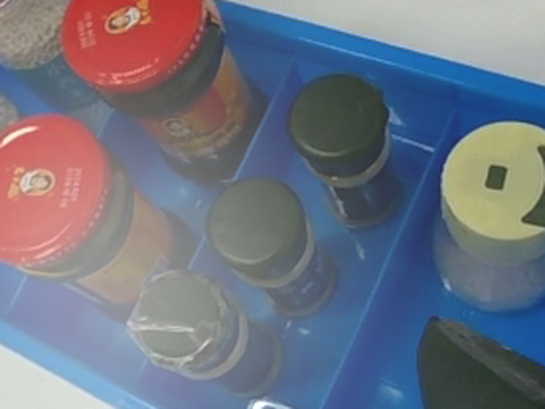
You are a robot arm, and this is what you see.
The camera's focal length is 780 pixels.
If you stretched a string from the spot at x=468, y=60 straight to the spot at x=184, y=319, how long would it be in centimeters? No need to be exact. 23
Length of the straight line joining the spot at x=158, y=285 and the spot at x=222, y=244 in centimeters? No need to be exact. 3
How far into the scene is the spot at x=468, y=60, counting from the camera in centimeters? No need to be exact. 44
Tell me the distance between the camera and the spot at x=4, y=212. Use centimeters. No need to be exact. 31
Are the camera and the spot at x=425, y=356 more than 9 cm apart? yep
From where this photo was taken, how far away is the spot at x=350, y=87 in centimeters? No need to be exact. 33
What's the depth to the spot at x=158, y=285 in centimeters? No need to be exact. 31
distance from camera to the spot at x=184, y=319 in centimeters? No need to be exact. 31
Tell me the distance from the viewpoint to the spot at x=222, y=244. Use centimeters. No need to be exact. 32
